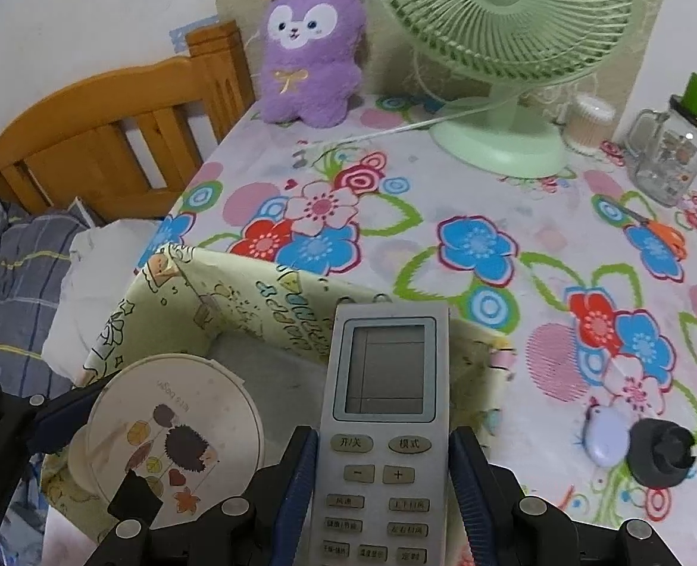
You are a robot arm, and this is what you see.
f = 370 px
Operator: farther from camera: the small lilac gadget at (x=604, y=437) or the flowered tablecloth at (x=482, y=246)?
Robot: The flowered tablecloth lies farther out.
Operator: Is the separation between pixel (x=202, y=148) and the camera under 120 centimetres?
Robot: yes
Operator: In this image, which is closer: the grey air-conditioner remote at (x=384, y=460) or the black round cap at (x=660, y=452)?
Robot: the grey air-conditioner remote
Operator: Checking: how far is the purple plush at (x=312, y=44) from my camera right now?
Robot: The purple plush at (x=312, y=44) sits about 36.2 centimetres away.
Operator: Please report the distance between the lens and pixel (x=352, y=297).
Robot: Looks like 16.4 centimetres.
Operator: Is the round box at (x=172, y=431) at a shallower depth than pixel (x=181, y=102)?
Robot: yes
